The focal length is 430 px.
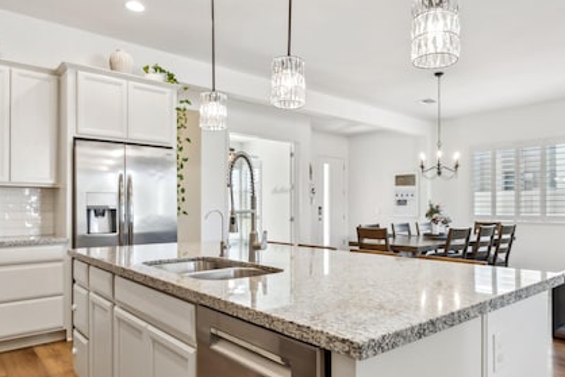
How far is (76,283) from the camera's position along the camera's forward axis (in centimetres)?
262

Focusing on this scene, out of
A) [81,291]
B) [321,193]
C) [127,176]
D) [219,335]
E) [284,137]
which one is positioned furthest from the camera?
[321,193]

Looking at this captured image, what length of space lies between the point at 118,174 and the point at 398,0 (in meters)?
2.76

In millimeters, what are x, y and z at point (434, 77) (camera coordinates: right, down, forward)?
(1931, -1395, 5310)

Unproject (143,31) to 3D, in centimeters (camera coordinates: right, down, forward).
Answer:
(-126, -144, 414)

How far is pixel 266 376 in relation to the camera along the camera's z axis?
105 cm

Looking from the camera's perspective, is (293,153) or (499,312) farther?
(293,153)

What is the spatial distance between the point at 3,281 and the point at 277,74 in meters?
2.66

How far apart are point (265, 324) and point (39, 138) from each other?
136 inches

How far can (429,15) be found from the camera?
177 cm

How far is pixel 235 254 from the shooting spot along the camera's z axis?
227 centimetres

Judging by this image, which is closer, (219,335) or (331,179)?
(219,335)

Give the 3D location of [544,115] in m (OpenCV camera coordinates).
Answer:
(4.03, -1.12, 6.29)

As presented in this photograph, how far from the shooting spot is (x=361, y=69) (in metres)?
5.10

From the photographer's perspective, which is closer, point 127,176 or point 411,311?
point 411,311

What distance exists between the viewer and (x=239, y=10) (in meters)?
3.68

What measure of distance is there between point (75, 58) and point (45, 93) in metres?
0.50

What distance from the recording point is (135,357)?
5.83ft

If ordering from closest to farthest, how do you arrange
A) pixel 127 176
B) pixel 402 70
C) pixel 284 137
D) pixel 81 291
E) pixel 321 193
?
pixel 81 291, pixel 127 176, pixel 402 70, pixel 284 137, pixel 321 193

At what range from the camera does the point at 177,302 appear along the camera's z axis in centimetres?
146

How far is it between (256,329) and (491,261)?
4.34 m

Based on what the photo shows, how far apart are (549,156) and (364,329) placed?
6619mm

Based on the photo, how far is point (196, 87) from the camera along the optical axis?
16.3 feet
